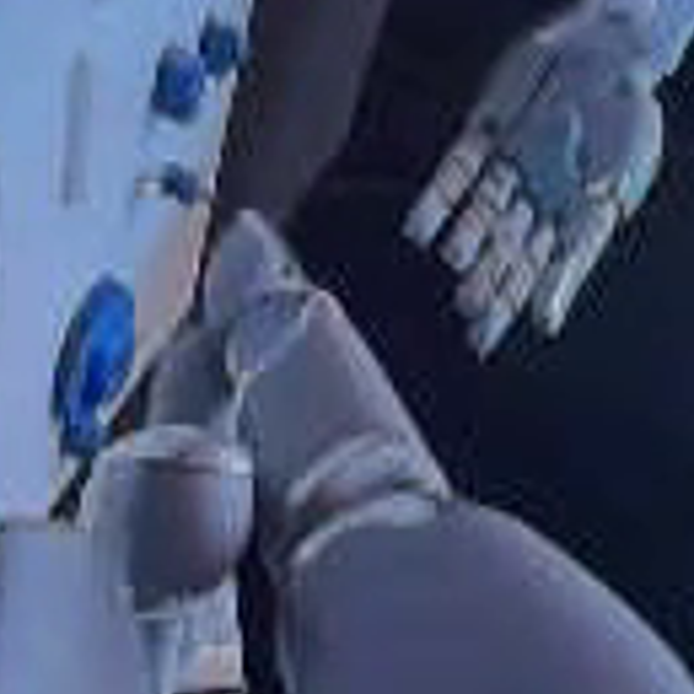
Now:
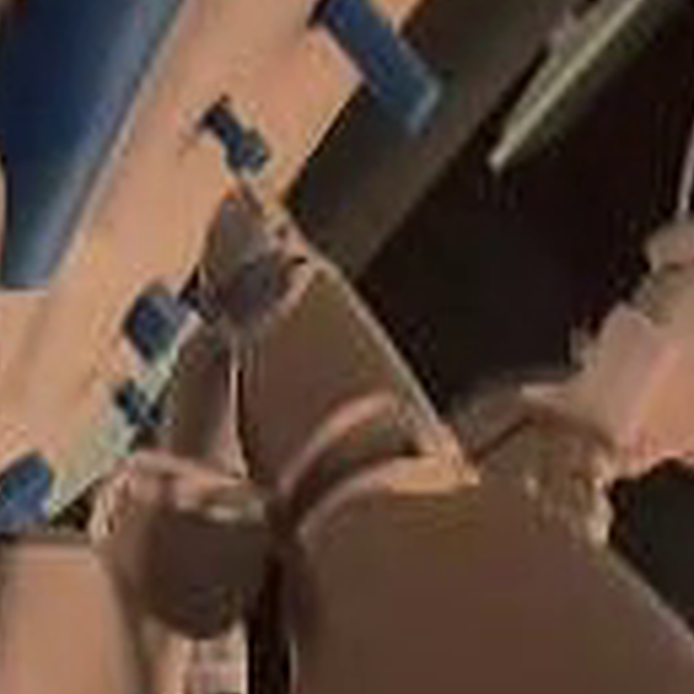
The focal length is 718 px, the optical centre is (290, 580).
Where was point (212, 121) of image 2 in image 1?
out of view
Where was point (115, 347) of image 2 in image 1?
[148, 127]
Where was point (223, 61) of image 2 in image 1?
out of view
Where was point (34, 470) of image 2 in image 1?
[115, 275]
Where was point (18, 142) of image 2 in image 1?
out of view
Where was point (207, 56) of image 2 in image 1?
out of view
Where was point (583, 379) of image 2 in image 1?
out of view
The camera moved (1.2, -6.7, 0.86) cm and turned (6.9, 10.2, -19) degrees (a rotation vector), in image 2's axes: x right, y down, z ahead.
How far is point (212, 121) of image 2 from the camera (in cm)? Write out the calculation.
Match in image 1: out of view, so can't triangulate
Estimated depth ≈ 19.8 cm
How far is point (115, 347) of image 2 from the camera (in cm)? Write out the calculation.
Match in image 1: (148, 127)
Lens distortion: too large to triangulate
Estimated depth ≈ 29.9 cm
